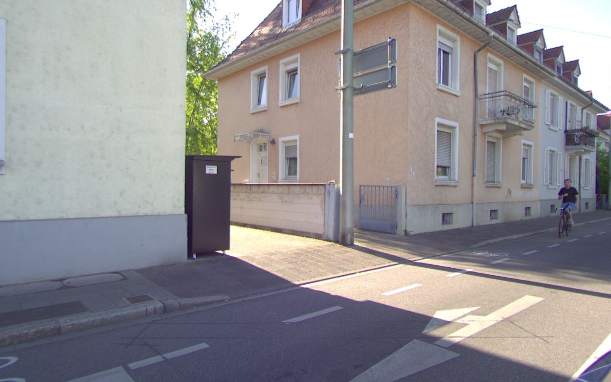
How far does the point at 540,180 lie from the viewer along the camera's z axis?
21.1 m

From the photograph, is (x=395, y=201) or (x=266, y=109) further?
(x=266, y=109)

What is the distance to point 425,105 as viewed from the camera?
13023 mm

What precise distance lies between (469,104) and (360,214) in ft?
20.5

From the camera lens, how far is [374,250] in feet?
30.0

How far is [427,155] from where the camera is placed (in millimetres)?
13118

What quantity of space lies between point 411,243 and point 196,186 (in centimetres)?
605

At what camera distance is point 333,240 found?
32.2 feet

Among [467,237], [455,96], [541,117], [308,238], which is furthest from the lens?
[541,117]

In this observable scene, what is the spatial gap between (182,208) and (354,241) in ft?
14.8

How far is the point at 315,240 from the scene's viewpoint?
31.7ft

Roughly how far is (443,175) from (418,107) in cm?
303

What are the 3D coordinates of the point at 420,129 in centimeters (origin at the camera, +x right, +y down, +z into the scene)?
(373, -194, 1281)

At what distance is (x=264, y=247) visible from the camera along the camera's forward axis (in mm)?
8581

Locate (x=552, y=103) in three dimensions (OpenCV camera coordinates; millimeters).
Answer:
(13595, -4654, 22054)

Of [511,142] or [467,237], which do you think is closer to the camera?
[467,237]

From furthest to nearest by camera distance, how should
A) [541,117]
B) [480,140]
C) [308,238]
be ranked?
[541,117]
[480,140]
[308,238]

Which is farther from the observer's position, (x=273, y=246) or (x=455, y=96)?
(x=455, y=96)

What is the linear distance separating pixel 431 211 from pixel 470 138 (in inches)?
153

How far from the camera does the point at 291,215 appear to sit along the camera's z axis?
36.7 ft

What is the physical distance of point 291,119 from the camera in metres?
16.3

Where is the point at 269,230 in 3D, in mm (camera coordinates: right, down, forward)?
(-1112, 1150, 11672)

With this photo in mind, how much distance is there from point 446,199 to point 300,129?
6.19 meters
